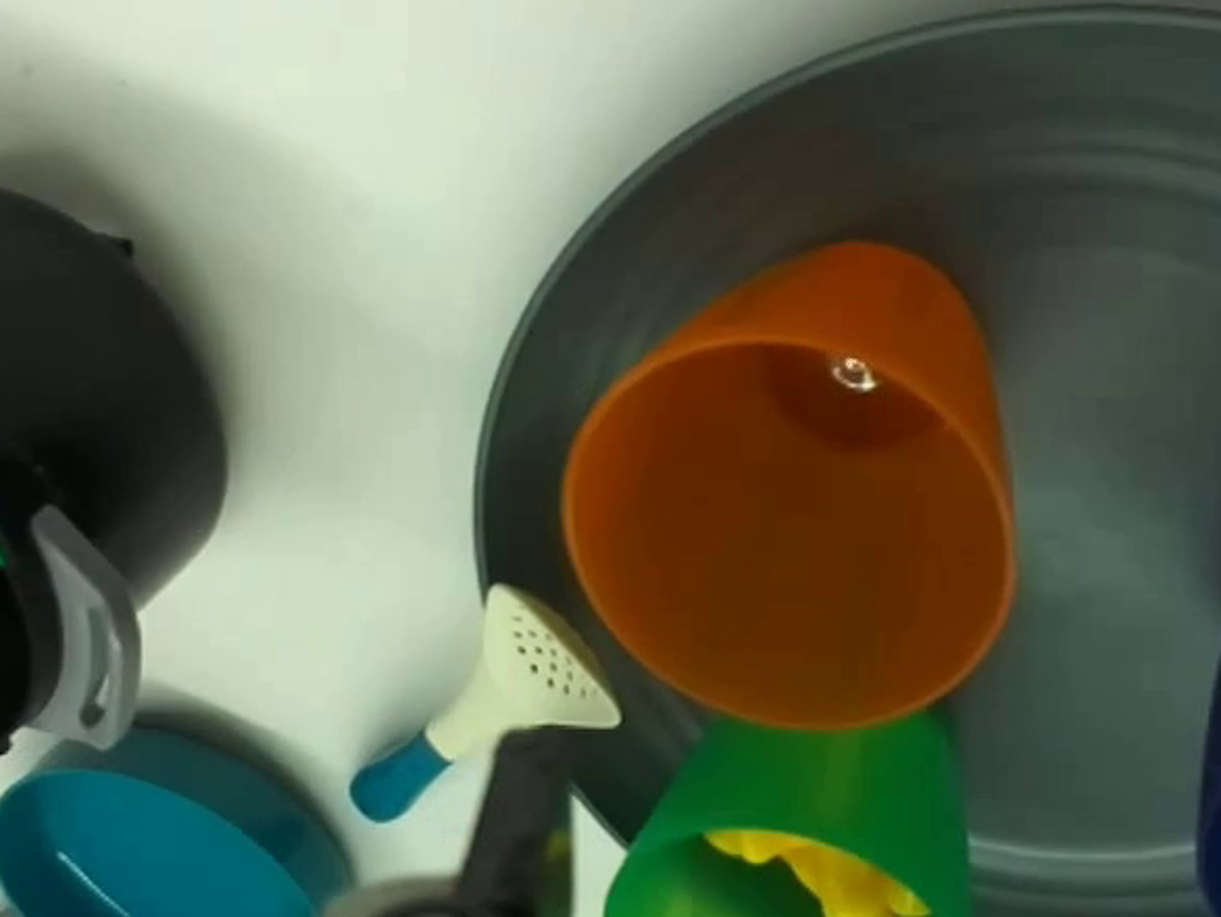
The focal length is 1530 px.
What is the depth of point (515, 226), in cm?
33.4
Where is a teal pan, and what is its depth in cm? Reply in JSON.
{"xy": [165, 851], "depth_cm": 49.1}
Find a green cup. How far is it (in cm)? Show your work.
Location: (780, 915)
Edge pixels: (604, 906), (969, 895)
Size in the image = sqrt((969 - 604)**2 + (906 - 895)**2) = 365 px
Real size ~ 8.0 cm
Distance from the camera = focal length * real size / size in the image = 1530 * 8.0 / 365 = 33.5 cm
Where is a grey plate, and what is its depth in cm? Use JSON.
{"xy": [1134, 392], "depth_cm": 31.4}
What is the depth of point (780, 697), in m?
0.283
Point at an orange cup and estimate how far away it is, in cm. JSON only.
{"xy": [790, 517], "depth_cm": 31.6}
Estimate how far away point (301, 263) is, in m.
0.354
